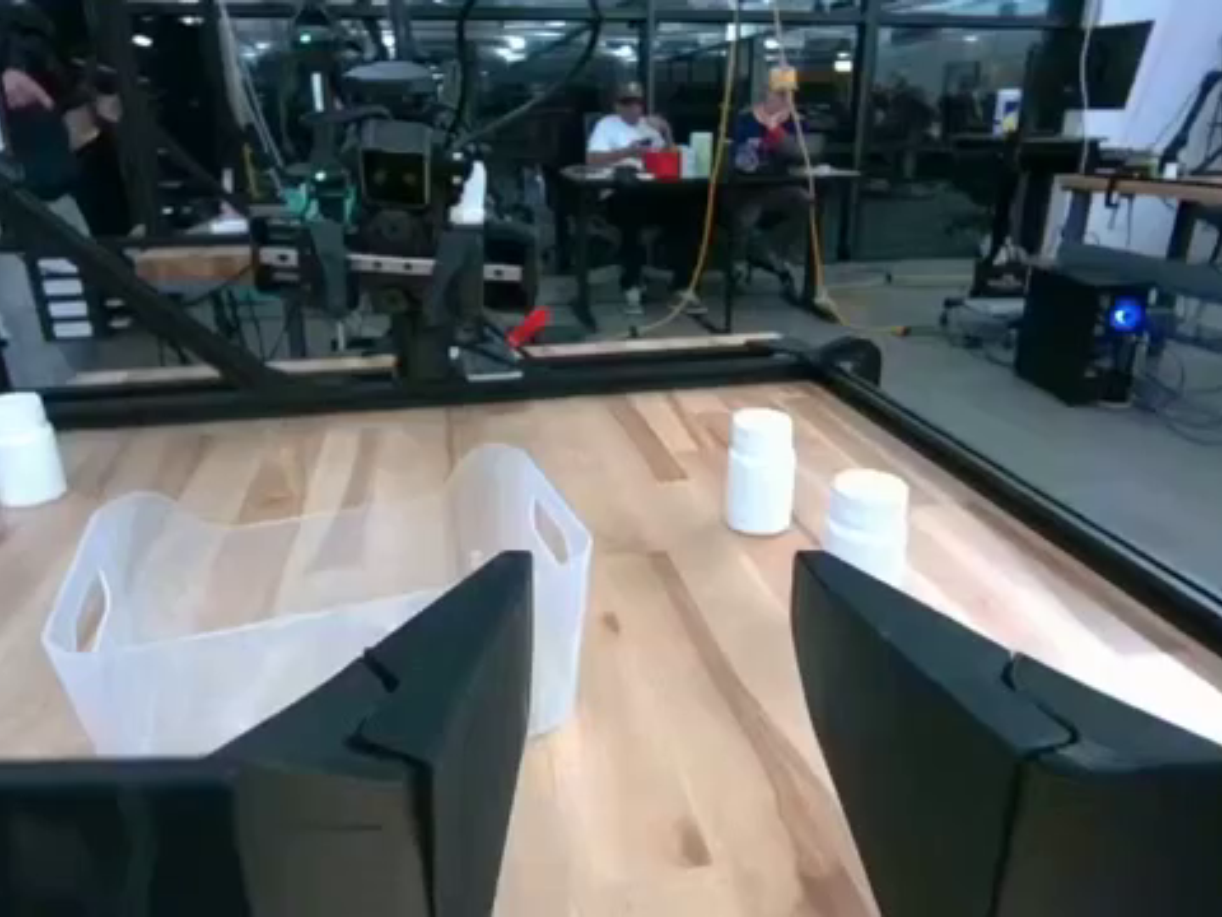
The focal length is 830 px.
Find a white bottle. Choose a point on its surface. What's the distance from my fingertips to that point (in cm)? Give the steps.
Where the fingertips would meet: at (679, 600), depth ≈ 10.9 cm
White bottle: at (762, 429), depth ≈ 49.4 cm
Ahead = object depth − fingertip depth = 49.4 − 10.9 = 38.5 cm
Right of the fingertips ≈ 8.7 cm
Down from the fingertips ≈ -3.6 cm
Straight-line distance = √(ahead² + right² + down²) = √(38.5² + 8.7² + (-3.6)²) = 39.6 cm
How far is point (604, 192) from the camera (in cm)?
423.4
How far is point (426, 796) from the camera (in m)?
0.058
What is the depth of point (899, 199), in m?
4.883
